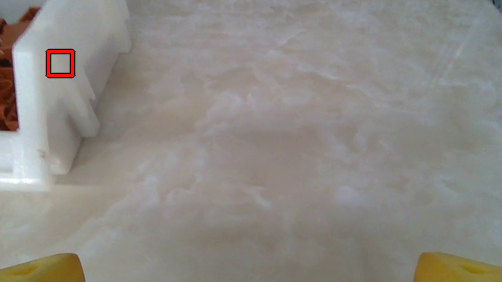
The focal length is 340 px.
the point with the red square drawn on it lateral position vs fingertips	0.097 m to the left
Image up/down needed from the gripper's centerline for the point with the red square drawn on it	Up
